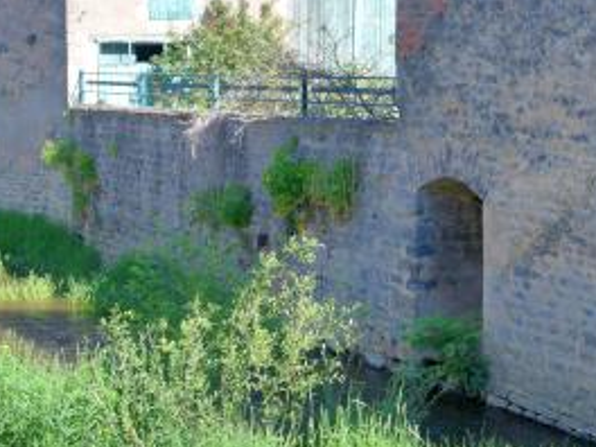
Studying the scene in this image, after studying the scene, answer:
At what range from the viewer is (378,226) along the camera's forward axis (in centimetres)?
1406

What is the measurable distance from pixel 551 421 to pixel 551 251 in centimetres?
136

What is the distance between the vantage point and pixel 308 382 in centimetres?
928

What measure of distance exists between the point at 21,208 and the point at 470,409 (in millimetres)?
9680

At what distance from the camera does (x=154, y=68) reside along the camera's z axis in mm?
19712

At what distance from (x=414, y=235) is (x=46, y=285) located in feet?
19.6

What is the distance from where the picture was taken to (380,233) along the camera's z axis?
14044 mm

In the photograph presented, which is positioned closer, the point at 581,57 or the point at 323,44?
the point at 581,57

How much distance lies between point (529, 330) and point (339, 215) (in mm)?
2843

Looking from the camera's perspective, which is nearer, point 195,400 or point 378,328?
point 195,400

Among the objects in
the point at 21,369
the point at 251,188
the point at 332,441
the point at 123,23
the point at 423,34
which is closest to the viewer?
the point at 332,441

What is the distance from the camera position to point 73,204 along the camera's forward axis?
19575 millimetres

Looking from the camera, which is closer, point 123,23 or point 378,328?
point 378,328

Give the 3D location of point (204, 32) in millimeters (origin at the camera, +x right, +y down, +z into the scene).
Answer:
(-1207, -2480, 20067)

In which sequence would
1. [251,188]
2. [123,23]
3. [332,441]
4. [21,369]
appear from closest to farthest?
[332,441] < [21,369] < [251,188] < [123,23]

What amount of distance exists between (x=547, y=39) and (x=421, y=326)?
2.88m

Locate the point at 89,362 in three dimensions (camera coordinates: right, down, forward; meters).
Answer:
(-1.56, 1.05, 11.68)

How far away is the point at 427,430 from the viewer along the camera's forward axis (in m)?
11.8

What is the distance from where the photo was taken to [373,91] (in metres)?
14.3

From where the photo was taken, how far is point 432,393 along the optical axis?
43.2ft

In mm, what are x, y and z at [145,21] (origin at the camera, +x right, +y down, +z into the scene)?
(-1964, -2622, 20106)

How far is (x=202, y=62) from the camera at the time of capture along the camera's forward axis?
19.8 metres

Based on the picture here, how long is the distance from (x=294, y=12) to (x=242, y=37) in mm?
1328
